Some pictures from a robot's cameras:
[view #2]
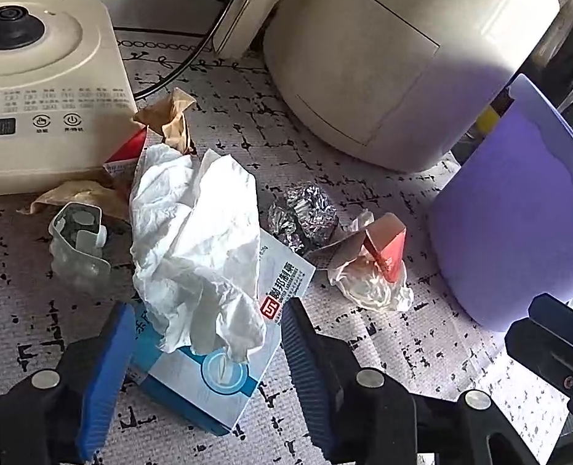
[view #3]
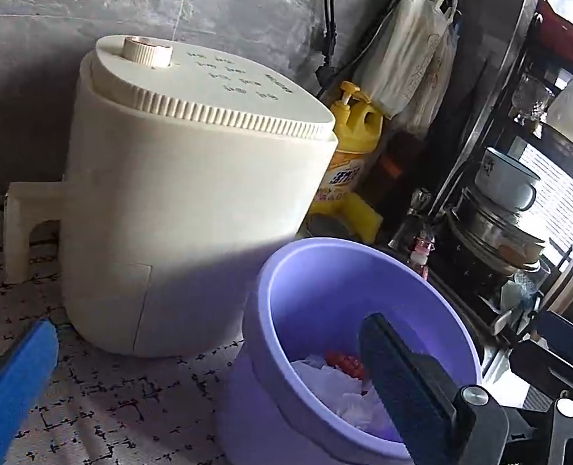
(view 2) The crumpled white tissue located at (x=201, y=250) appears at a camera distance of one hundred sixty-eight millimetres.
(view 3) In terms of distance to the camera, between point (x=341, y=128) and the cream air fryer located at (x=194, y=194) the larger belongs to point (x=341, y=128).
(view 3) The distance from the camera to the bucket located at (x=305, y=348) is three hundred sixty-six millimetres.
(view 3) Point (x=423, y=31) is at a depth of five hundred fifty millimetres.
